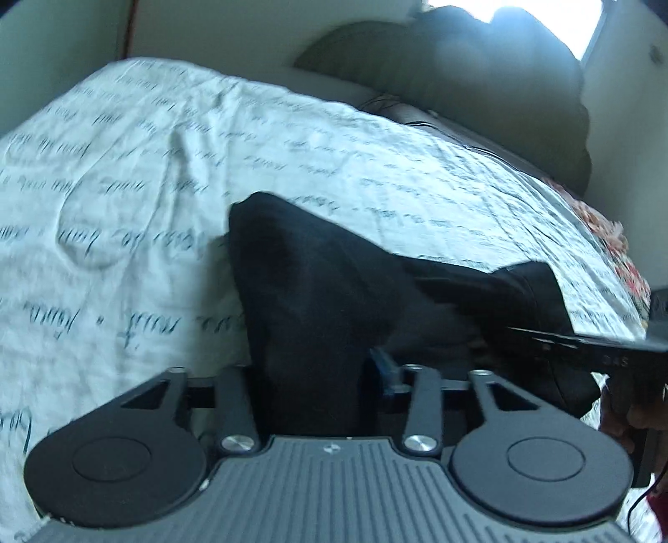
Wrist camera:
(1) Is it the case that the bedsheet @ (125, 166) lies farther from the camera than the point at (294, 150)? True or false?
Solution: false
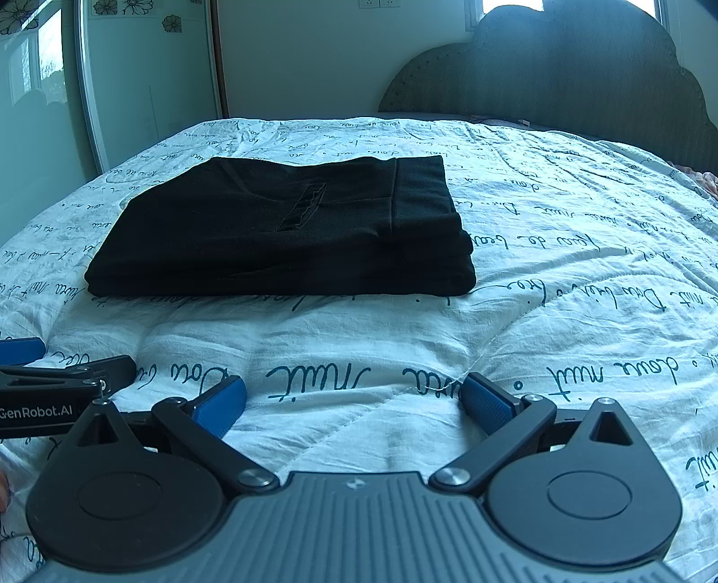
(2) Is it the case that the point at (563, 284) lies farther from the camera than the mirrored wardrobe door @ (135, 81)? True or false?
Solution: false
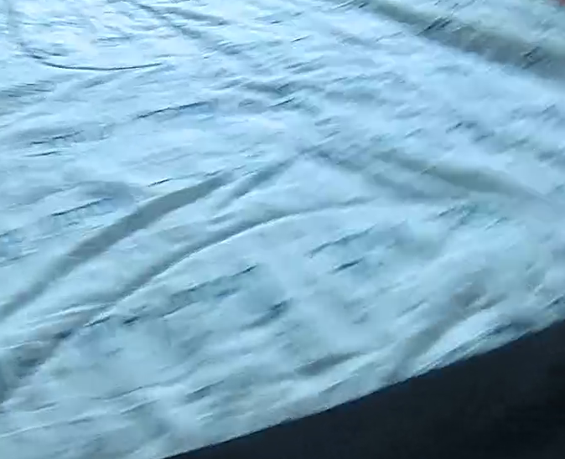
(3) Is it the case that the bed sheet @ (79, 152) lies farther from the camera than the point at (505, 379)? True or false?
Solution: true
